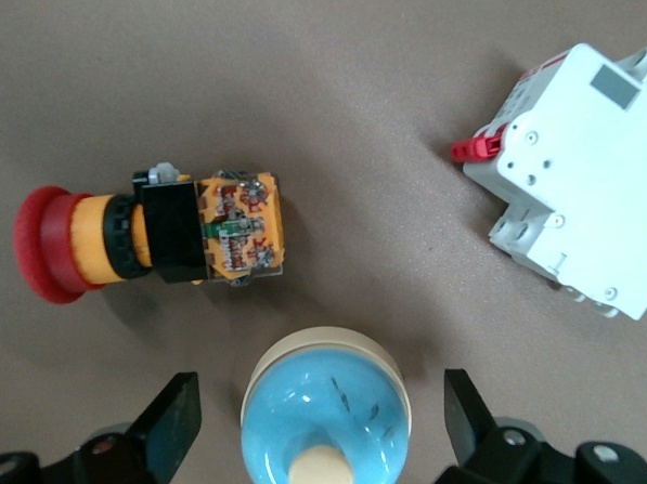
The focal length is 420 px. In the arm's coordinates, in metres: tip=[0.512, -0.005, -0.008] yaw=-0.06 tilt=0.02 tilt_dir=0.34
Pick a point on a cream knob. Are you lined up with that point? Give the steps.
Cream knob: pixel (322, 467)
Where the gripper would land: (321, 378)
Gap right in the picture ~ 0.002 m
Gap up in the picture ~ -0.010 m
Picture right, in the arm's axes = (cos(yaw), sin(yaw)) = (cos(-0.06), sin(-0.06)) = (0.998, -0.060)
Picture up, in the arm's axes = (-sin(yaw), cos(yaw)) = (0.060, 0.998)
Move = gap right * picture right + gap up * picture up = 0.002 * (0.998, -0.060) + (-0.010) * (0.060, 0.998) = (0.001, -0.010) m
Goal = tip + move = (0.512, -0.005) + (0.001, -0.010) = (0.513, -0.015) m
Distance to move = sqrt(0.001**2 + (-0.010)**2) = 0.010 m
Lined up (within 0.02 m)? 0.010 < 0.02, so yes
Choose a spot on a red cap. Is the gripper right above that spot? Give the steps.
Red cap: pixel (46, 245)
Where the gripper would land: (321, 378)
Gap right in the picture ~ -0.080 m
Gap up in the picture ~ 0.058 m
Picture right, in the arm's axes = (cos(yaw), sin(yaw)) = (cos(-0.06), sin(-0.06)) = (0.998, -0.060)
Picture up, in the arm's axes = (-sin(yaw), cos(yaw)) = (0.060, 0.998)
Move = gap right * picture right + gap up * picture up = -0.080 * (0.998, -0.060) + 0.058 * (0.060, 0.998) = (-0.076, 0.063) m
Goal = tip + move = (0.512, -0.005) + (-0.076, 0.063) = (0.436, 0.058) m
Distance to move = sqrt((-0.076)**2 + 0.063**2) = 0.099 m
Lined up (within 0.02 m)? 0.099 >= 0.02, so no
